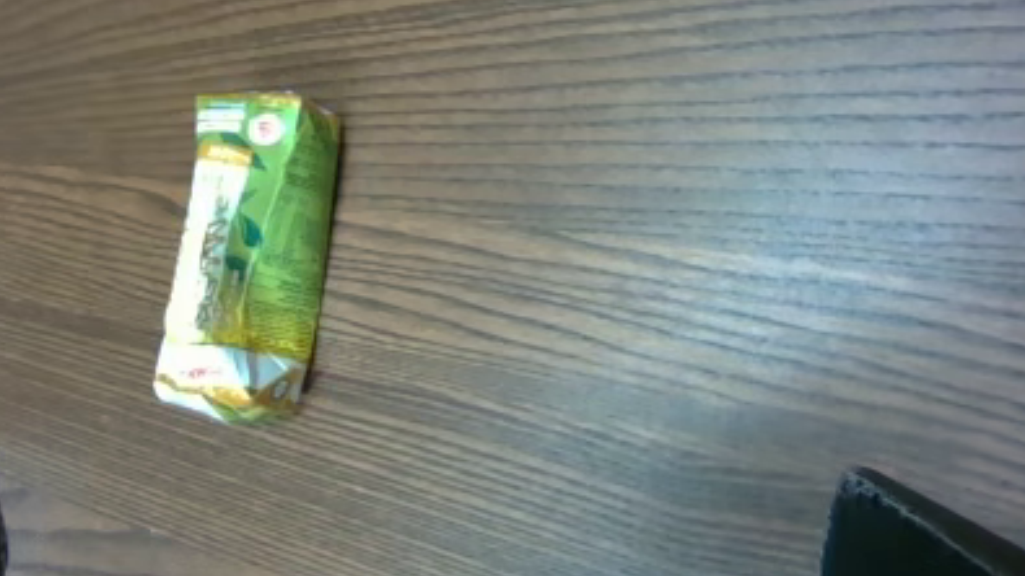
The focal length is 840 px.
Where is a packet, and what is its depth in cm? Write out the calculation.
Location: (245, 307)
Endpoints: (225, 421), (276, 93)
Size in pixels = √((276 - 225)² + (421 - 93)²) = 332 px
Real size ≈ 13.5 cm
Distance = focal length · real size / size in pixels = 840 · 13.5 / 332 = 34.2 cm
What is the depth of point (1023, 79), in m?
0.274
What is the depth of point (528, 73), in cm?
34.7
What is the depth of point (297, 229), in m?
0.346
